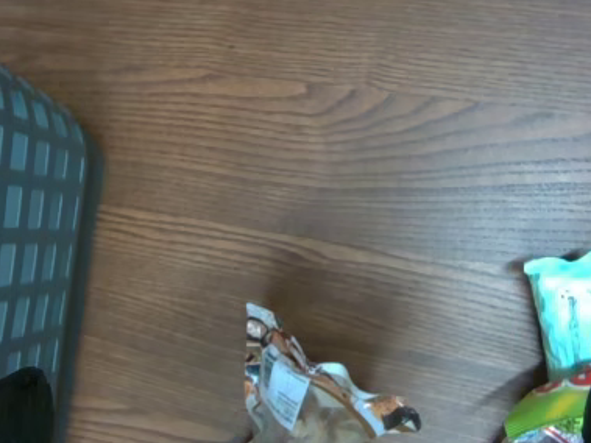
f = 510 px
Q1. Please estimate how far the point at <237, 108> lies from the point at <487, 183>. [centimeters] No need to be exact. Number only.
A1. 20

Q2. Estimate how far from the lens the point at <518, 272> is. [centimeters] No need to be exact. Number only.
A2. 36

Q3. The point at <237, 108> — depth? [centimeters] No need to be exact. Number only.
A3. 41

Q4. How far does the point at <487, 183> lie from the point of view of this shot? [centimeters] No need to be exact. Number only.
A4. 37

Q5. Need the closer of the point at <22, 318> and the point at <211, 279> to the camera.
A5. point at <22, 318>

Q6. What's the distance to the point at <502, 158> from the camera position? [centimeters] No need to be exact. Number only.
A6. 37

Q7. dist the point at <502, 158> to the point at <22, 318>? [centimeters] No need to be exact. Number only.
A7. 35

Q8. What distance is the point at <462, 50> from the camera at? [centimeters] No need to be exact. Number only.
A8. 38

